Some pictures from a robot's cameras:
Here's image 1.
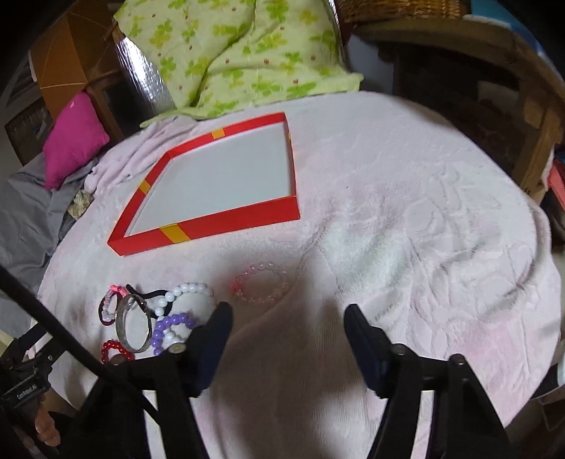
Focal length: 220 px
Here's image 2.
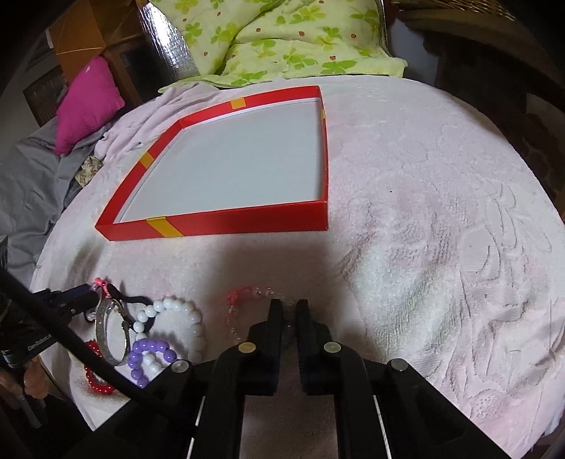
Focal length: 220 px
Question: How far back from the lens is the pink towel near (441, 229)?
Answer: 5.5 inches.

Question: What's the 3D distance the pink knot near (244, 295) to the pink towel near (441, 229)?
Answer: 6.1 inches.

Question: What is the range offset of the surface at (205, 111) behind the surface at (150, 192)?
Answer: 3.0 inches.

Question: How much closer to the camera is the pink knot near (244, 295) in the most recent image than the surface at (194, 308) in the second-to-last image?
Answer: 1.4 inches.

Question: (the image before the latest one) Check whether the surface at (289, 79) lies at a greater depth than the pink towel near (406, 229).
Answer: Yes.

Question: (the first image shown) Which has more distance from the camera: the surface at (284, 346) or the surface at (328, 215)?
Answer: The surface at (328, 215).

